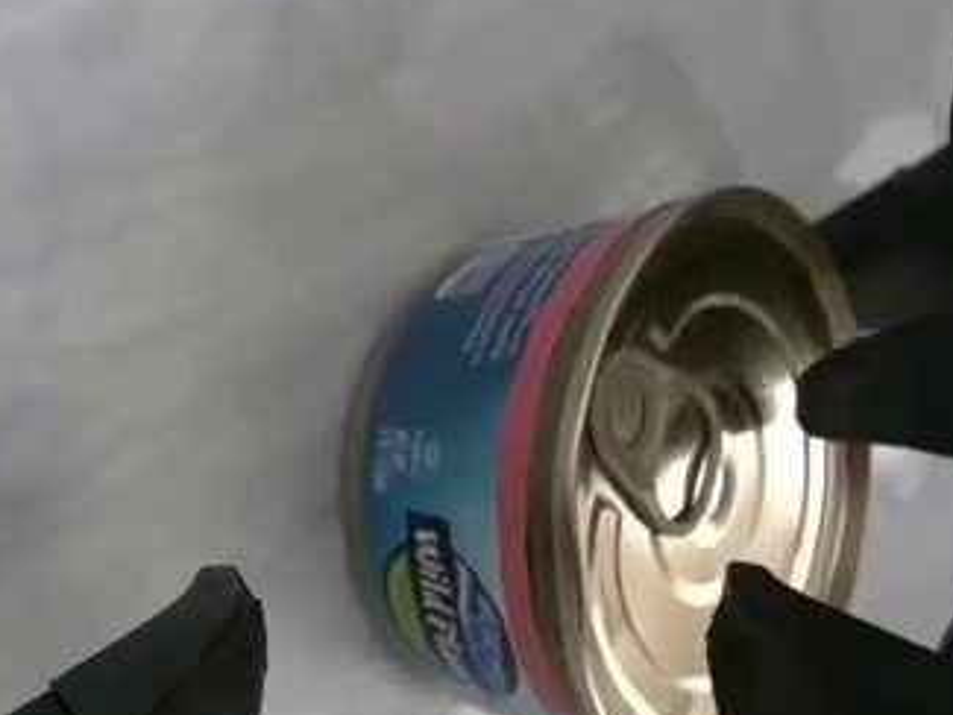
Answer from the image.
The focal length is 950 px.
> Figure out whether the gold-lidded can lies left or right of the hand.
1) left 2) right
2)
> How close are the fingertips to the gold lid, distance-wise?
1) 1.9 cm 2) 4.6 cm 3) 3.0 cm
2)
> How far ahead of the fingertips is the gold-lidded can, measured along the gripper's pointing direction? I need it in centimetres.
1.1 cm.
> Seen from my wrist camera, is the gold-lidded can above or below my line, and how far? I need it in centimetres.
1.6 cm up.
